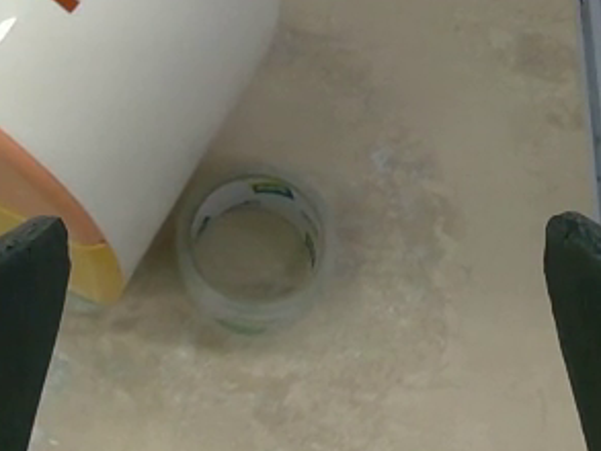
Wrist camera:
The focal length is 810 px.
Measured from the camera, the spot at <437, 234> sits behind the spot at <50, 89> by 25 centimetres.
Measured from the camera, the spot at <550, 74> sits behind the spot at <243, 253> by 8 centimetres.
Measured from the camera, the spot at <343, 144> sits behind the spot at <93, 1> by 25 centimetres.
In this image, the depth of the spot at <279, 236> is roughly 53 centimetres.
